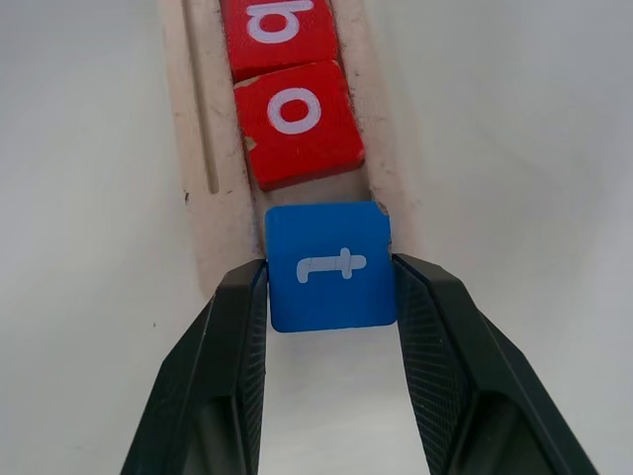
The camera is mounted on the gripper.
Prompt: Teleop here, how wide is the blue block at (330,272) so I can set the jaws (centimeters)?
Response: 2.9 cm.

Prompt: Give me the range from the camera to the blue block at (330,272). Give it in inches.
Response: 3.7 in.

